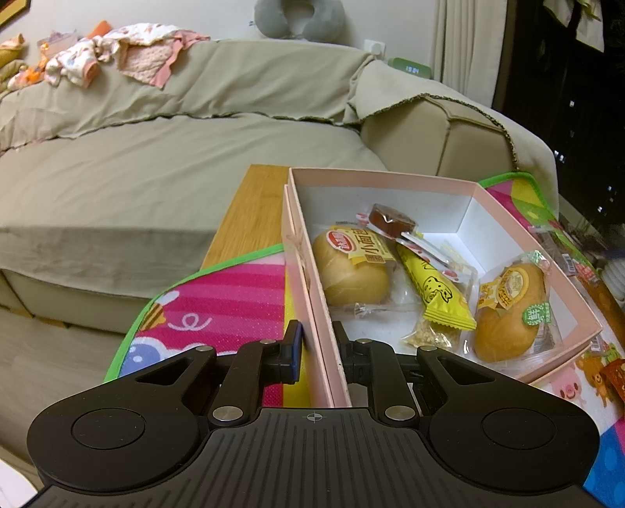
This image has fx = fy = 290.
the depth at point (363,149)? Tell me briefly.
Around 715 mm.
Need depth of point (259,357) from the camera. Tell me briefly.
About 87 mm from the camera.
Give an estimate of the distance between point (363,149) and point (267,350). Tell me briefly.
About 711 mm apart.
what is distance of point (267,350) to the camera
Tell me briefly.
96 mm, roughly.
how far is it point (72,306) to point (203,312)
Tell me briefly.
I get 640 mm.
